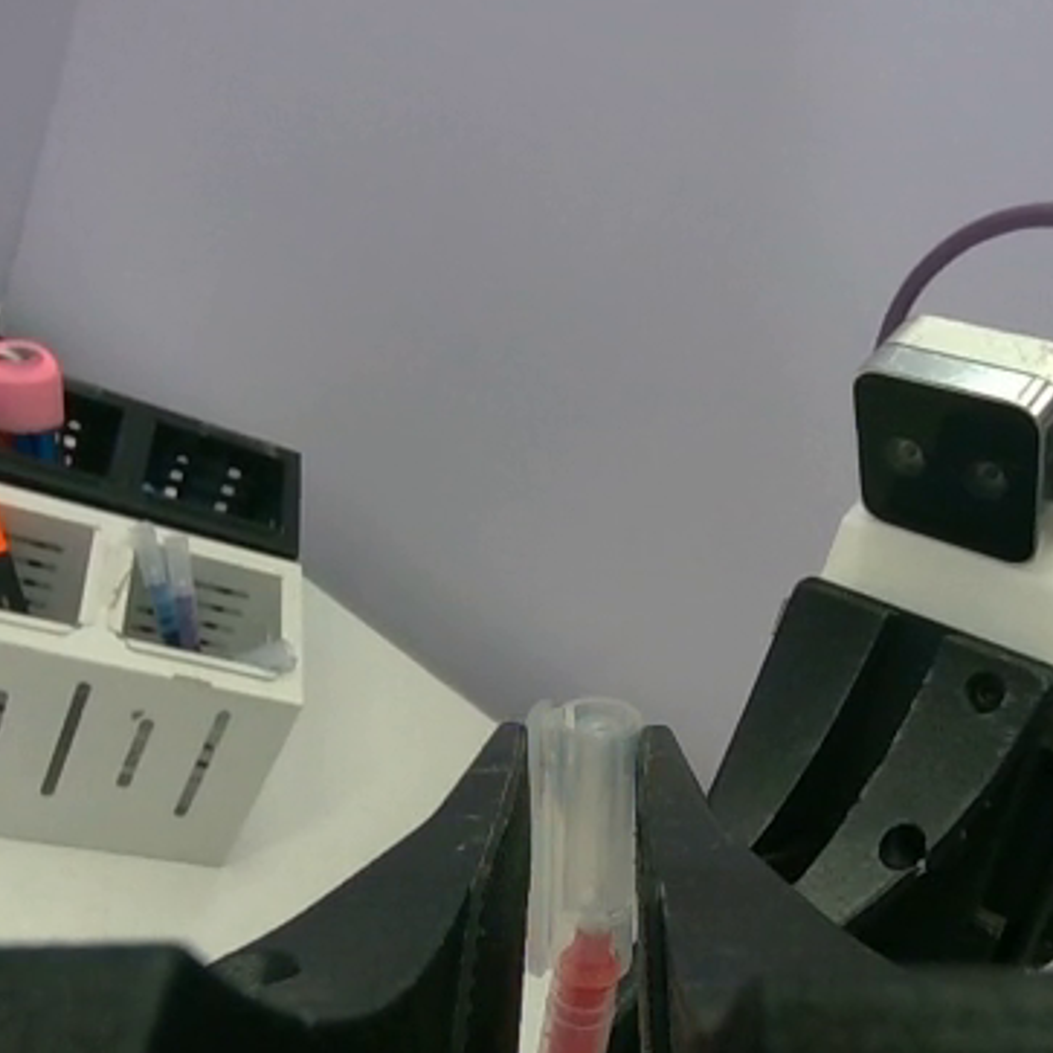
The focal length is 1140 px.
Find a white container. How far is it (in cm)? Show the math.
Position in the image: (50, 723)
Opposite edges: (37, 838), (101, 514)
Apparent size = sqrt((101 - 37)**2 + (838 - 514)**2) = 330 px
Physical size ~ 16.2 cm
Depth = focal length * physical size / apparent size = 1140 * 16.2 / 330 = 56.0 cm
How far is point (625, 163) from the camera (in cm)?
68.9
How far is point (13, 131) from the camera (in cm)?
80.8
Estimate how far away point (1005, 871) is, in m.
0.23
